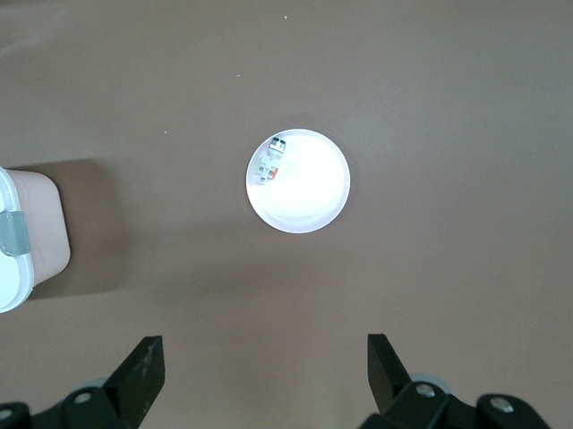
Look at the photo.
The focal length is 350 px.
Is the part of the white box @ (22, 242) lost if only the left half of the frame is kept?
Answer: No.
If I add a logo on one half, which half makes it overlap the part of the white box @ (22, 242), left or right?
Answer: Left.
